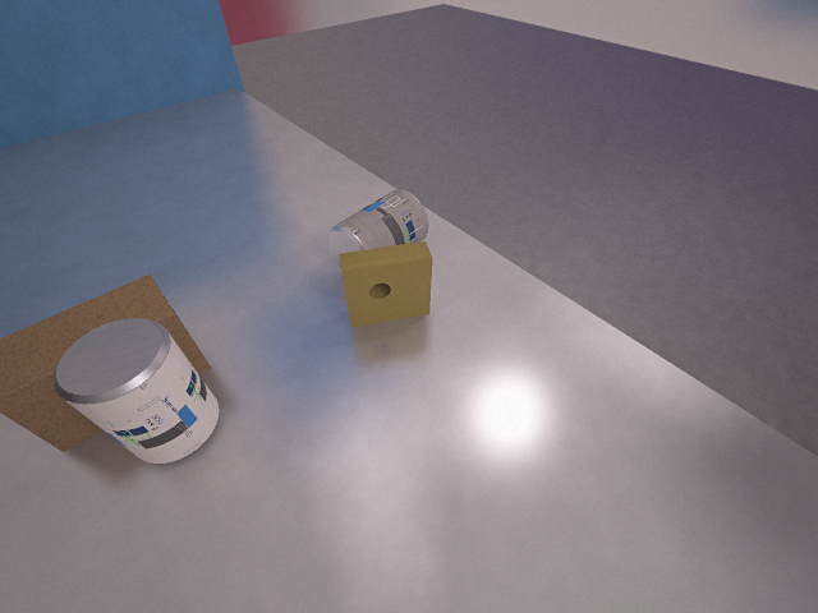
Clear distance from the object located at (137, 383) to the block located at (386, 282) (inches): 5.9 inches
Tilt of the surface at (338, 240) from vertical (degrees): 0°
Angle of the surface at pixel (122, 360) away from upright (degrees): 90°
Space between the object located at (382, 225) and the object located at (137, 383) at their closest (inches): 7.8 inches
